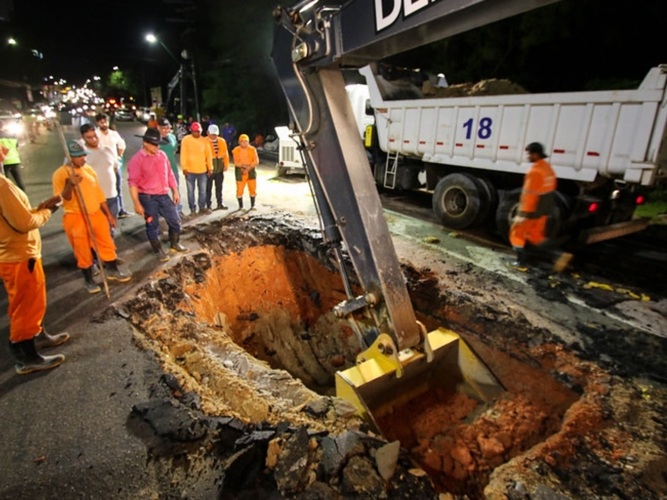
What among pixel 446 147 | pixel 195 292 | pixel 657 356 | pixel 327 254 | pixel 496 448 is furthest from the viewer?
pixel 446 147

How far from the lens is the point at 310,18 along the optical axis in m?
2.64

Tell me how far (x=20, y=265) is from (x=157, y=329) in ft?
4.43

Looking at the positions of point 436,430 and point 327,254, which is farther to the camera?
point 327,254

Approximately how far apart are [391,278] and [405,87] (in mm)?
7866

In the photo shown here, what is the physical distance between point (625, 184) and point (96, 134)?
7.95 metres

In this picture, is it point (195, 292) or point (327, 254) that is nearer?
point (195, 292)

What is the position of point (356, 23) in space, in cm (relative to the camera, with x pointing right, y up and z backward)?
(14, 139, -234)

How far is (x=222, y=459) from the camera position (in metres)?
2.41

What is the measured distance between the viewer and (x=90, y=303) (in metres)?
4.34

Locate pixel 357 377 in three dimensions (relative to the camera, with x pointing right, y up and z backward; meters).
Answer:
(0.19, -1.02, -3.07)

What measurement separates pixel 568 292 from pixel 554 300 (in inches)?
16.1

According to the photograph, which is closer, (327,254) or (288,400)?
(288,400)

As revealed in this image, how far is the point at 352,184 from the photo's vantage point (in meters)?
2.80

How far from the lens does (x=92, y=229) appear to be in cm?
439

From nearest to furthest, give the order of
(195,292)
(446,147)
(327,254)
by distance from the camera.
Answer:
(195,292)
(327,254)
(446,147)

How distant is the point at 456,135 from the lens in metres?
7.51

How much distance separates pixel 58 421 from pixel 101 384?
40cm

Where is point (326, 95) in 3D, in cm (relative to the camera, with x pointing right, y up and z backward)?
(-5, 112, -277)

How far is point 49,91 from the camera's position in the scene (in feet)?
161

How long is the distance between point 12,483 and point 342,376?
7.21ft

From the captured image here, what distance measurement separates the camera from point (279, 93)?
76.4ft

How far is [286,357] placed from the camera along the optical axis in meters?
5.66
